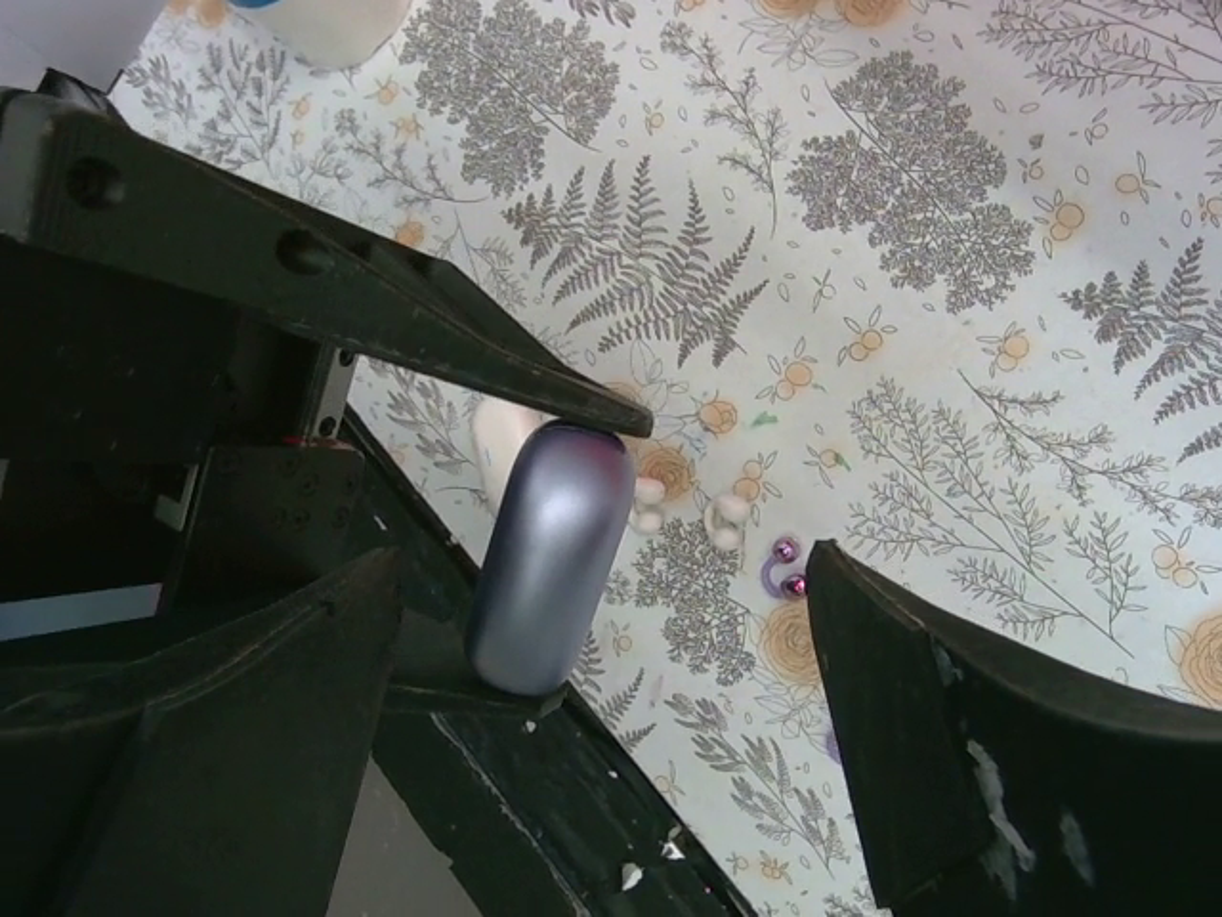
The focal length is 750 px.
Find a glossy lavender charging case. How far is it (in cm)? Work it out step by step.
Position in the image: (566, 505)
Endpoints: (508, 689), (589, 430)
Size in the image = √((589 - 508)² + (689 - 430)²) = 271 px
Real size ≈ 6.1 cm
Depth = focal length × real size / size in the image = 750 × 6.1 / 271 = 16.9 cm
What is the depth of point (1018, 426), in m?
0.328
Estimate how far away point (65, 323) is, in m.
0.132
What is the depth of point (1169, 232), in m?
0.310
